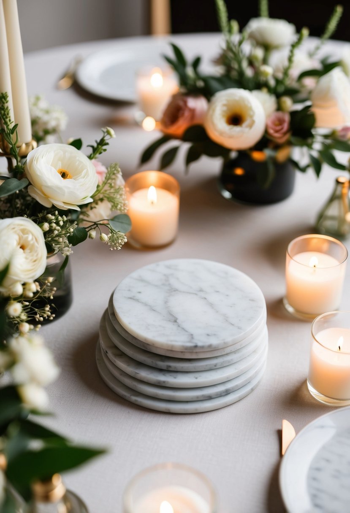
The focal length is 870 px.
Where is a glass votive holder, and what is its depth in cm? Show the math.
Location: (314, 275)
Opposite edges: (306, 318), (322, 235)
Apparent span = sqrt((322 - 306)**2 + (318 - 235)**2) = 85 px
Physical span ~ 6.0 cm
Distance = focal length * physical span / apparent span = 870 * 6.0 / 85 = 61.4 cm
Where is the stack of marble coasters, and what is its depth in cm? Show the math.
Location: (183, 337)
Opposite edges: (96, 354), (265, 322)
Apparent span = sqrt((265 - 96)**2 + (354 - 322)**2) = 172 px
Physical span ~ 10.9 cm
Distance = focal length * physical span / apparent span = 870 * 10.9 / 172 = 55.1 cm
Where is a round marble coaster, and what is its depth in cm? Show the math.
Location: (171, 405)
Opposite edges: (107, 384), (250, 392)
Apparent span = sqrt((250 - 107)**2 + (392 - 384)**2) = 143 px
Physical span ~ 8.9 cm
Distance = focal length * physical span / apparent span = 870 * 8.9 / 143 = 54.1 cm
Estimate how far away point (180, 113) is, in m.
0.709
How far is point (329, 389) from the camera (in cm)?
54.5
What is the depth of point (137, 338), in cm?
54.2
